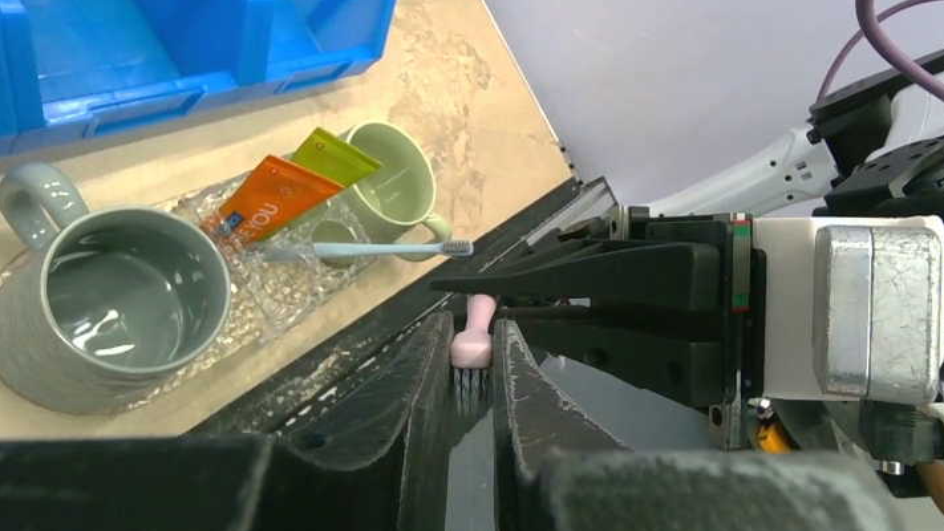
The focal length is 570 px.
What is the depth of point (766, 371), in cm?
18.5
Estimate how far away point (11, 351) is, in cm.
29.1
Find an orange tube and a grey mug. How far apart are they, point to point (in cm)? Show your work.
Orange tube: at (283, 190), depth ≈ 32.5 cm
Grey mug: at (110, 307), depth ≈ 34.9 cm
Difference in the image plane ≈ 13.6 cm
Depth difference = 34.9 - 32.5 = 2.4 cm
Total distance = √(difference in the image plane² + depth difference²) = √(13.6² + 2.4²) = 13.8 cm
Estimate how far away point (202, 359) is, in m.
0.39
